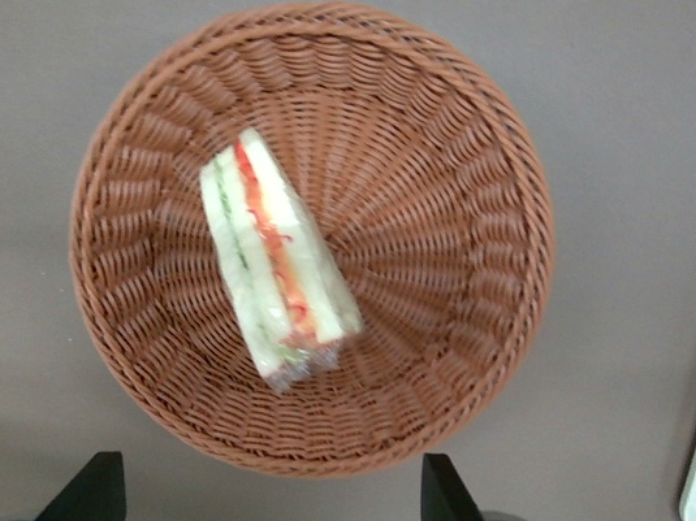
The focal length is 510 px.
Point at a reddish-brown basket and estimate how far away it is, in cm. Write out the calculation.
Pixel: (467, 138)
Endpoints: (70, 239), (552, 239)
Size in the image = 552 − 70 = 482 px
Real size ≈ 28.7 cm
Distance from the camera = focal length × real size ÷ size in the image = 510 × 28.7 ÷ 482 = 30.4 cm
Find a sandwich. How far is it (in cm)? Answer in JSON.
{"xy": [276, 269], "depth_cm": 25.7}
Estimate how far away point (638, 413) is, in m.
0.390
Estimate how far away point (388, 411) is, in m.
0.357
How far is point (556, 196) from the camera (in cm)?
34.5
